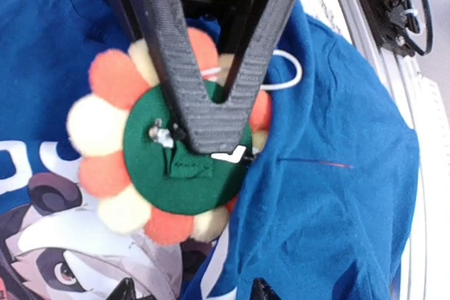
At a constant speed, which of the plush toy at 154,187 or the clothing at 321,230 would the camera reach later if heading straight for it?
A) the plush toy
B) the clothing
B)
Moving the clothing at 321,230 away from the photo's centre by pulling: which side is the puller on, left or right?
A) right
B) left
A)
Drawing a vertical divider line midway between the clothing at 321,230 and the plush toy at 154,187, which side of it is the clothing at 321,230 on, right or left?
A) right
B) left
A)
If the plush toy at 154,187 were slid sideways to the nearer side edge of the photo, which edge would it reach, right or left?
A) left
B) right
A)
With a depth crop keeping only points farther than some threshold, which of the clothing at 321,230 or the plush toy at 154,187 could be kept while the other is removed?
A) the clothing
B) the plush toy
A)
